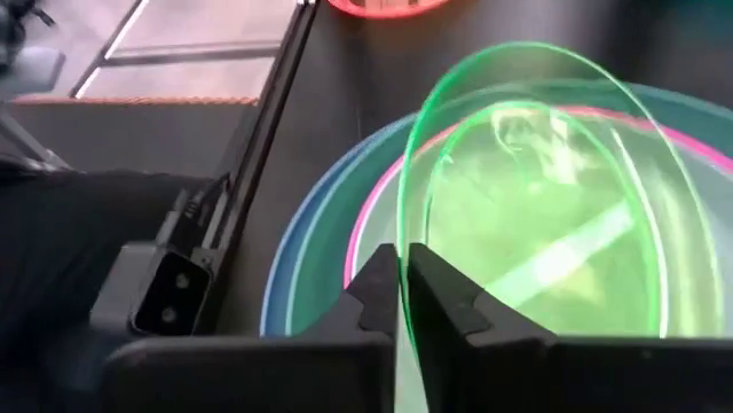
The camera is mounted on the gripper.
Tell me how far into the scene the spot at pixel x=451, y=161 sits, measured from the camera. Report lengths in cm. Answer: about 14.1 centimeters
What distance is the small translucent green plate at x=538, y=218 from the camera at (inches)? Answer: about 5.3 inches
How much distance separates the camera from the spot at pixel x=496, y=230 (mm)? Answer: about 134 millimeters
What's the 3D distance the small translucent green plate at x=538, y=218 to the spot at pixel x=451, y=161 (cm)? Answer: about 3.8 centimeters
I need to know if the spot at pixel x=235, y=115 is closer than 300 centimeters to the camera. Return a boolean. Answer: true
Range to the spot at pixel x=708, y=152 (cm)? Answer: about 16.8 centimeters
